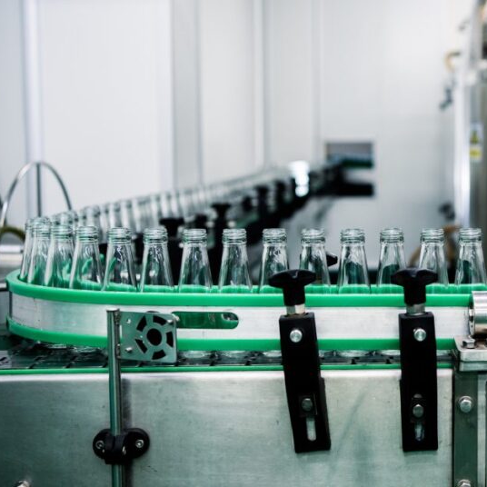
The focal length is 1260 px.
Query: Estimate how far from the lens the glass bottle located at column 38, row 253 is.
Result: 2.07 m
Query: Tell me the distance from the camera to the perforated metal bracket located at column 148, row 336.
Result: 1.85 m
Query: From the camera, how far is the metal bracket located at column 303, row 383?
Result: 1.81 m
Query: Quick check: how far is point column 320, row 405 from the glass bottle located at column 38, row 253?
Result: 0.58 m
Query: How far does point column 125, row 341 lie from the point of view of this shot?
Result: 1.84 m
